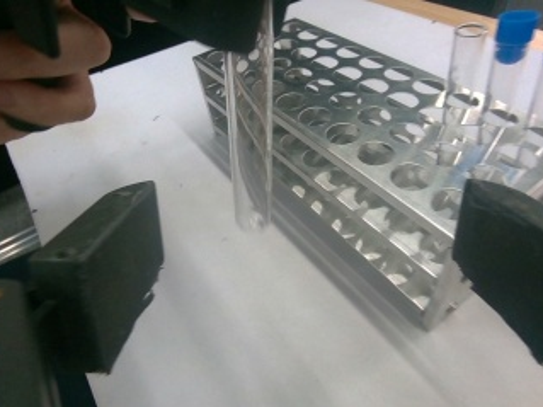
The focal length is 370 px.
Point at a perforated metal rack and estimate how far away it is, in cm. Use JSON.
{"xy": [377, 166], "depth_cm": 17.9}
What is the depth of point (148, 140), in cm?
34.1
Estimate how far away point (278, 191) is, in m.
0.277
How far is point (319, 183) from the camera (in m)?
0.219
